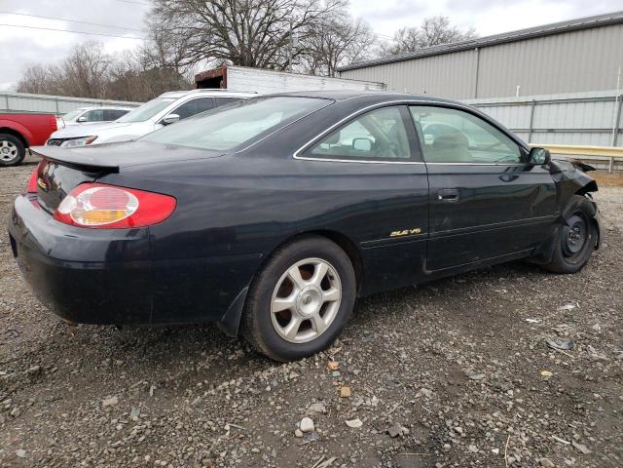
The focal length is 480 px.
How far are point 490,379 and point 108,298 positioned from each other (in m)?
1.91

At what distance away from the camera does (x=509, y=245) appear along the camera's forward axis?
357 centimetres

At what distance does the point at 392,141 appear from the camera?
117 inches

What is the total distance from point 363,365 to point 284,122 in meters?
1.39

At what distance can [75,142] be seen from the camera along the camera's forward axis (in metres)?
8.55

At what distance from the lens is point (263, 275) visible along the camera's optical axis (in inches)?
93.0

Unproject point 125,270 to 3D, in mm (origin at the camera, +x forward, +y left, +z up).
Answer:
(2010, 776, -152)

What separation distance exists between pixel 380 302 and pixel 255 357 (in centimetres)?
115

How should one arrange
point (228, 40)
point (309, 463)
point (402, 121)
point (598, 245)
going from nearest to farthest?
point (309, 463)
point (402, 121)
point (598, 245)
point (228, 40)

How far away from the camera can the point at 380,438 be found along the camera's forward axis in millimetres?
2064

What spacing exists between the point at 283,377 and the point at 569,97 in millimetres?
14986

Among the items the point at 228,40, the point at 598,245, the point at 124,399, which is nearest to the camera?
the point at 124,399

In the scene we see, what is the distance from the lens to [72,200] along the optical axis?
6.86 ft

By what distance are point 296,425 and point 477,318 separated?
1.66 meters

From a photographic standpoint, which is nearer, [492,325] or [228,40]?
[492,325]

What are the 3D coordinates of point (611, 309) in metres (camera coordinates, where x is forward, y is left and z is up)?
(3.44, -2.14, -0.54)

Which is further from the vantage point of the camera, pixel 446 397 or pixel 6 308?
pixel 6 308

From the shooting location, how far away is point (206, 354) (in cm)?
269

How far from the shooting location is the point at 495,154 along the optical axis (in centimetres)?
356

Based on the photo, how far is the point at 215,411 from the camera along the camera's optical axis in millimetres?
2207

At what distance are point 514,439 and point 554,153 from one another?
499 inches

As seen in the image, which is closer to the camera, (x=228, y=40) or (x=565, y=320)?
(x=565, y=320)

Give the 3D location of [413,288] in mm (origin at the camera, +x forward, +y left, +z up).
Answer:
(3779, -796, -423)
